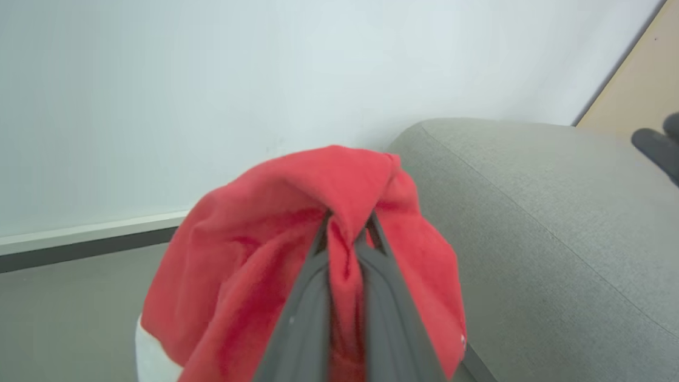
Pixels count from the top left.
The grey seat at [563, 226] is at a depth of 15.3 inches.
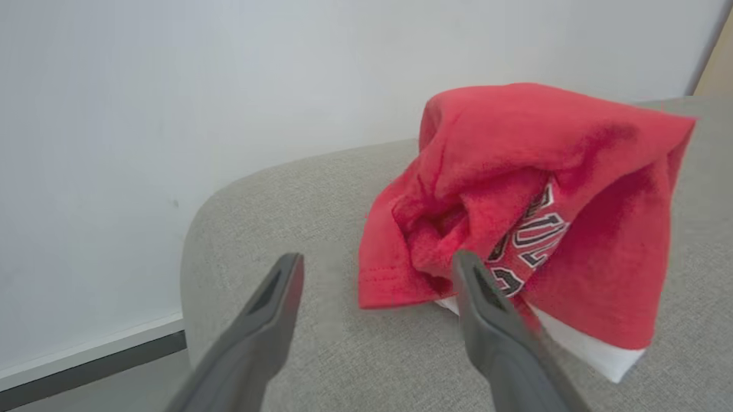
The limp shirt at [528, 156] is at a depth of 5.0 inches.
